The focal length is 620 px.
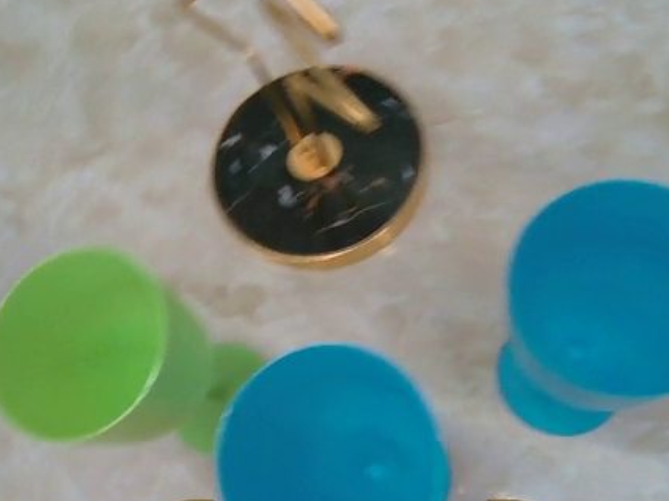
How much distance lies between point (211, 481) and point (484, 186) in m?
0.265

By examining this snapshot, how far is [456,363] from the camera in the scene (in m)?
0.381

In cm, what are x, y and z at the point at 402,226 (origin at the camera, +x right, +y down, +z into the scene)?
(4.6, -1.5, 42.0)

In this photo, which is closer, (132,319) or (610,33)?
(132,319)

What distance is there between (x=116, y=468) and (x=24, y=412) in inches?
6.52

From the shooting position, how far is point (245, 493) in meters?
0.226

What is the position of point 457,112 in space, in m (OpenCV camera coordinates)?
(0.089, -0.099, 0.450)

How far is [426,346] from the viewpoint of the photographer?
38.9 centimetres

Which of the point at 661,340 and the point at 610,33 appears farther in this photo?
the point at 610,33

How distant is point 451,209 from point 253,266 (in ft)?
0.467

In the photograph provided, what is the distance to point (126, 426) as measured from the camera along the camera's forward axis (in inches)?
9.68

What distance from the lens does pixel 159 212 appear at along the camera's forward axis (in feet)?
1.543

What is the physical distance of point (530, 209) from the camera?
0.410 meters

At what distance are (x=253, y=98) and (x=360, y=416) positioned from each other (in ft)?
0.901

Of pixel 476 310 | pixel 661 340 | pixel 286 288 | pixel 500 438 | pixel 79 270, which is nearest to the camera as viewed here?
pixel 661 340

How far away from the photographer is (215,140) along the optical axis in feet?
1.591

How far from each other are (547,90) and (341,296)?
206 millimetres

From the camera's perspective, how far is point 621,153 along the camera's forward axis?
1.352 ft

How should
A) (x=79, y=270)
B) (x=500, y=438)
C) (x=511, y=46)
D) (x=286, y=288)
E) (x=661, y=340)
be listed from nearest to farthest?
(x=661, y=340), (x=79, y=270), (x=500, y=438), (x=286, y=288), (x=511, y=46)

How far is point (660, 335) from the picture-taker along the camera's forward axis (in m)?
0.258

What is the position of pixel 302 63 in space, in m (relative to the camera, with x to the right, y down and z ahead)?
(-0.025, -0.146, 0.496)

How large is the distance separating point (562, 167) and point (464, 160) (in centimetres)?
6.6

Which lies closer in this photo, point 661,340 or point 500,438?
point 661,340
